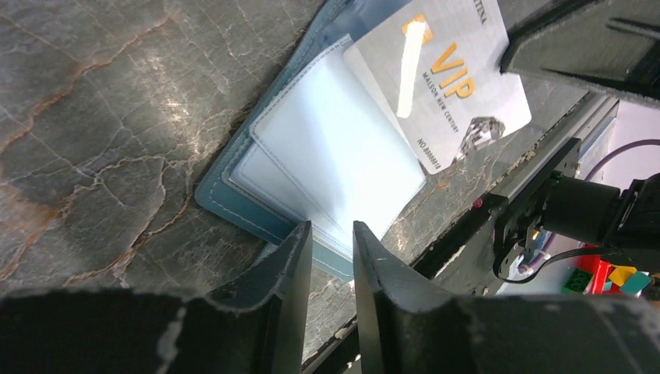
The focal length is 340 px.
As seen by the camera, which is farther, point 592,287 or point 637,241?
point 592,287

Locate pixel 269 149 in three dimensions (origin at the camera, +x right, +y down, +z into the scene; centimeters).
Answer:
(-2.4, -1.4, 12.2)

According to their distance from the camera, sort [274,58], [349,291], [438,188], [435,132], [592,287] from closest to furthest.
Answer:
1. [274,58]
2. [435,132]
3. [349,291]
4. [438,188]
5. [592,287]

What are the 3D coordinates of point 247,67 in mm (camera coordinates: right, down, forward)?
(-31, -43, 118)

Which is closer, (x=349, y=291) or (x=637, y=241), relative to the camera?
(x=349, y=291)

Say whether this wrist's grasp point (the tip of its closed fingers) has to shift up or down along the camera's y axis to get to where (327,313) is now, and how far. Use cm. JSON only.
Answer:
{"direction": "down", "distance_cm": 5.1}

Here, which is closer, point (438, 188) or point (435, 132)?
point (435, 132)

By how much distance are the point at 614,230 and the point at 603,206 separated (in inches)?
0.93

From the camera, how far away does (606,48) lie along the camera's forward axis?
0.424 ft

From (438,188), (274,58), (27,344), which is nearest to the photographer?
(27,344)

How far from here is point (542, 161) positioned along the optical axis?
0.359 m

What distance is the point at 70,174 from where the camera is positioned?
0.304 ft

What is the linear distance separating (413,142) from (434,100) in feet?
0.073

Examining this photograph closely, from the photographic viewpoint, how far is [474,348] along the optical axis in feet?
0.108

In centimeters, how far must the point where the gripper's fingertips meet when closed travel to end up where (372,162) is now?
3.7

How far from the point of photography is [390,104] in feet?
0.472

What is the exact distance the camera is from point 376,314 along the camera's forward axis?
3.05 inches

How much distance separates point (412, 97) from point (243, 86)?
0.068 m

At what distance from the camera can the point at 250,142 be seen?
0.389ft

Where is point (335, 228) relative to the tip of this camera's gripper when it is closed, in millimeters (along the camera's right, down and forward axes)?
(2, 0, 7)

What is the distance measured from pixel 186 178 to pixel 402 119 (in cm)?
9.1

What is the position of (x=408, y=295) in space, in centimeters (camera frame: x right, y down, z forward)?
(1.6, 2.3, 7.2)

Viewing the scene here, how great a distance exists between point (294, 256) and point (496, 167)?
0.239 m

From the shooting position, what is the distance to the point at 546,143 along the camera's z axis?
1.168 feet

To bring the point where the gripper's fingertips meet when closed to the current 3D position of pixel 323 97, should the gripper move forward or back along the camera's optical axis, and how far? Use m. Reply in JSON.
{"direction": "back", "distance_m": 0.019}

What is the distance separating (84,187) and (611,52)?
19.1 cm

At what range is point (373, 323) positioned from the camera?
0.082m
